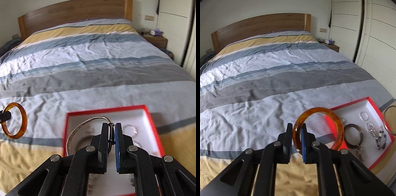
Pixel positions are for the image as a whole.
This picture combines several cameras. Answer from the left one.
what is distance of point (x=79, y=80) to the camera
about 17.3 in

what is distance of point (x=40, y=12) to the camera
about 48.4 in

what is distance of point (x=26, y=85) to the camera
about 18.1 in

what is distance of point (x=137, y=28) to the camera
about 61.2 in

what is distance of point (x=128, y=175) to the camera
about 7.6 in

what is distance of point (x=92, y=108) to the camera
about 13.1 in

